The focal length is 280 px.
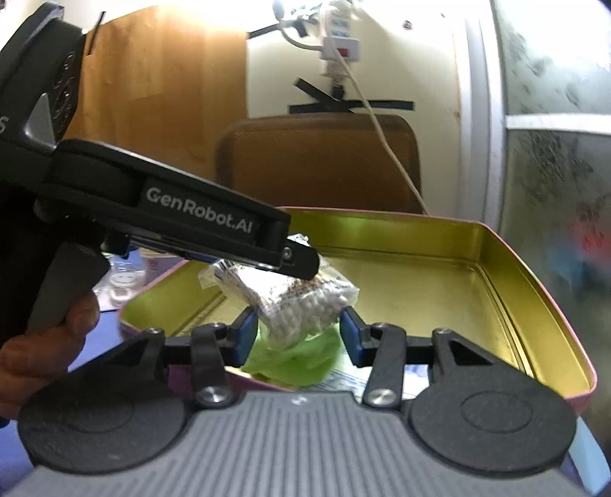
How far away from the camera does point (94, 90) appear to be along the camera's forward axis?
1.516ft

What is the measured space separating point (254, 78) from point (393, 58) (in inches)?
10.38

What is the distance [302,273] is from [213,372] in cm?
6.5

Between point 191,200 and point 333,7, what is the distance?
0.48 m

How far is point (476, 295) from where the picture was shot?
0.939 ft

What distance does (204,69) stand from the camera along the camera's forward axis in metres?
0.45

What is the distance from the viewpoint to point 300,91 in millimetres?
462

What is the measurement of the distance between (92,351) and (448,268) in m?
0.43

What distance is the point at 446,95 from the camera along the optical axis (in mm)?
441

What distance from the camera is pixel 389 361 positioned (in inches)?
2.80

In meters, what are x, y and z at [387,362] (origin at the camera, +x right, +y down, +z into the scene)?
(0.025, 0.032, 0.071)

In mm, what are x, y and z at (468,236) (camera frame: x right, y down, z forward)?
(233, -11, 336)

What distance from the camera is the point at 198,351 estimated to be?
0.08 metres

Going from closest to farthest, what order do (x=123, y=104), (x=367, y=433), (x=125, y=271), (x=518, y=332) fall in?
(x=367, y=433)
(x=518, y=332)
(x=125, y=271)
(x=123, y=104)

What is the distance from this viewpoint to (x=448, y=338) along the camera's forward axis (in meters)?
0.08

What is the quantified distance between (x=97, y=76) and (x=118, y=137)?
17.9cm

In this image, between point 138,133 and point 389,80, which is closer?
point 389,80

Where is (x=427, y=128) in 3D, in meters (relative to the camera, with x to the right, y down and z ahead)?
(0.247, -0.221, 0.468)

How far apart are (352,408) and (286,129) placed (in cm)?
47.3

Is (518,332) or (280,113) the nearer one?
(518,332)

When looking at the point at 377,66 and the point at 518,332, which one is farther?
the point at 377,66

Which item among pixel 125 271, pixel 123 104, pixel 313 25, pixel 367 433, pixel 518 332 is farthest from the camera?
pixel 123 104

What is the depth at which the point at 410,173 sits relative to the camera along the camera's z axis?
1.548 feet
